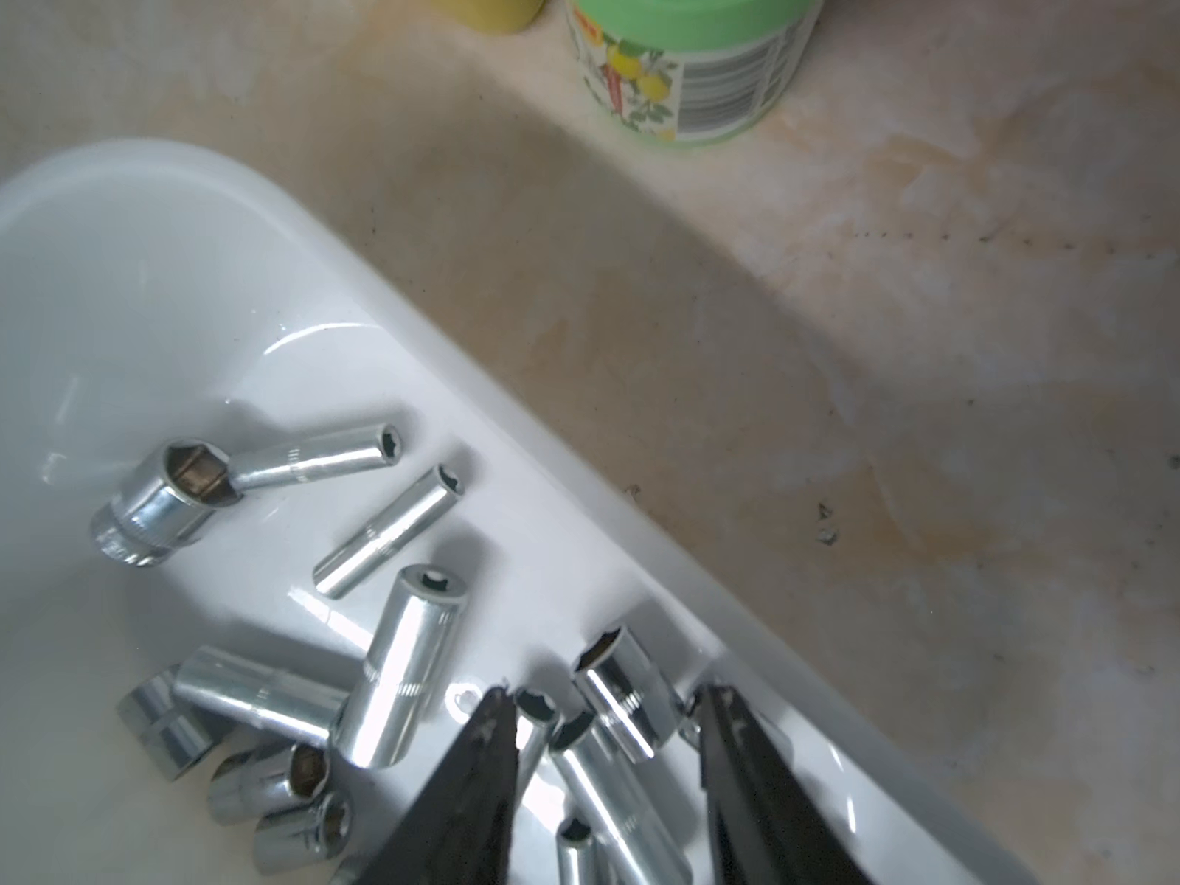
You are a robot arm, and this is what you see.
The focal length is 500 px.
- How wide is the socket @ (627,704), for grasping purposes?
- 2.0 cm.
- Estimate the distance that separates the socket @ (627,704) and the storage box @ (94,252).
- 14.7 cm.
